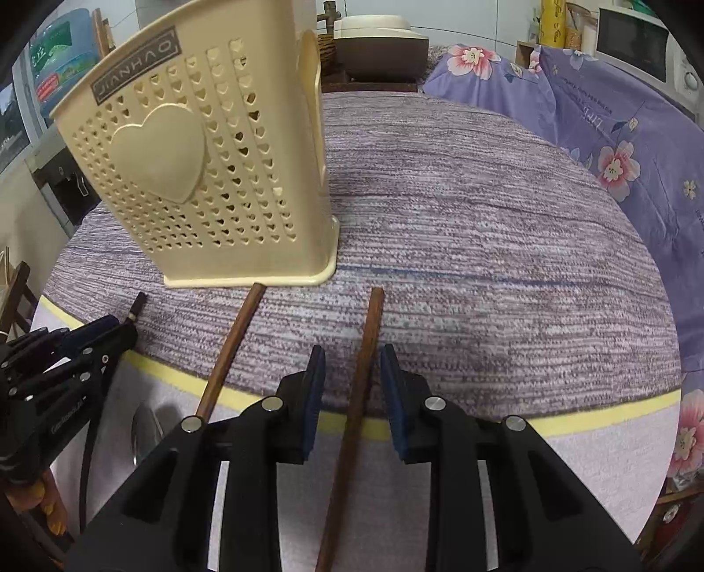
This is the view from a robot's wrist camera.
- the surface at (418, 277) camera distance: 15.7 cm.
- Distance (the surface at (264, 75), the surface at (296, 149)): 3.4 cm.
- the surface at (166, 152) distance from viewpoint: 8.4 cm.
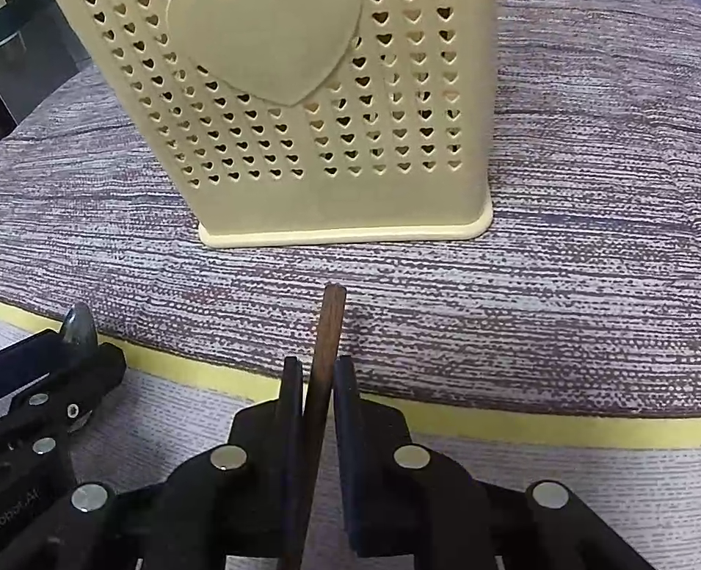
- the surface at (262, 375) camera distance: 16.0 cm.
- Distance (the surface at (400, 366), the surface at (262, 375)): 5.0 cm.
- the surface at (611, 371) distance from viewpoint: 13.5 cm.
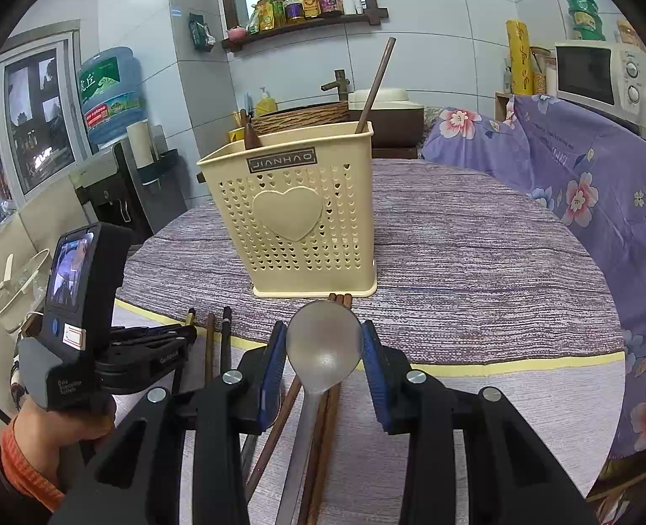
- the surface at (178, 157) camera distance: 84.4 cm.
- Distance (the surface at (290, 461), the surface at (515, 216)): 42.2 cm.
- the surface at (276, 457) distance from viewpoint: 14.0 cm.
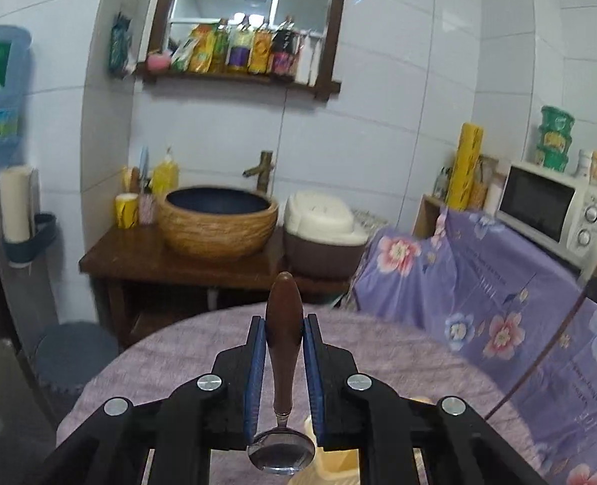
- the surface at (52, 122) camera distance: 59.4 cm.
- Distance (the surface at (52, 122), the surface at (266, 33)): 75.1 cm.
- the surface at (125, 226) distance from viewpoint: 95.8 cm.
